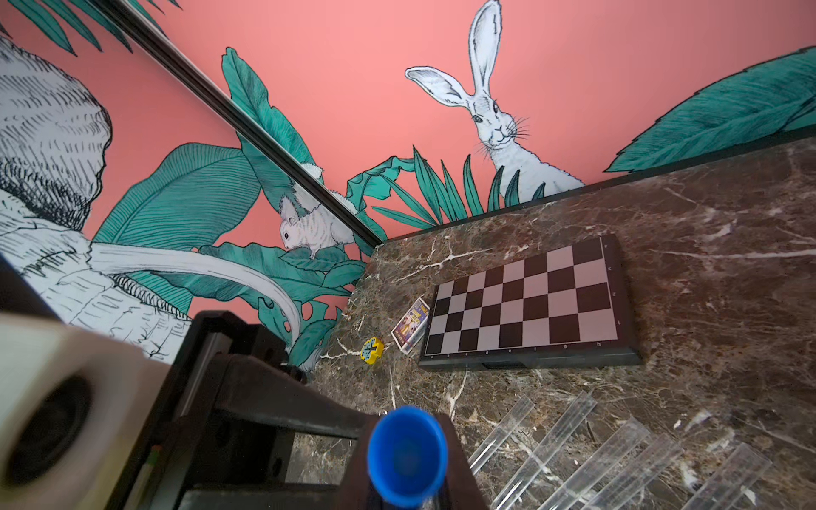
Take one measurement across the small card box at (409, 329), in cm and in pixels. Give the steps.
Physical size ≈ 8.9 cm
Opposite edges: (397, 345), (429, 306)
Size in pixels = √((429 − 397)² + (345 − 306)²) = 50 px
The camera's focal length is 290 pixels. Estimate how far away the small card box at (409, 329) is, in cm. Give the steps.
Distance from the camera = focal length × physical size ÷ size in pixels = 290 × 8.9 ÷ 50 = 51.6 cm
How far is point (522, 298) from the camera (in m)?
0.384
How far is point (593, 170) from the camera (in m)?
0.457
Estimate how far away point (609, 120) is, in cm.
39.4
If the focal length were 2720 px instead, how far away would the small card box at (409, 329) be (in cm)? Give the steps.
Distance from the camera = focal length × physical size ÷ size in pixels = 2720 × 8.9 ÷ 50 = 484.2 cm
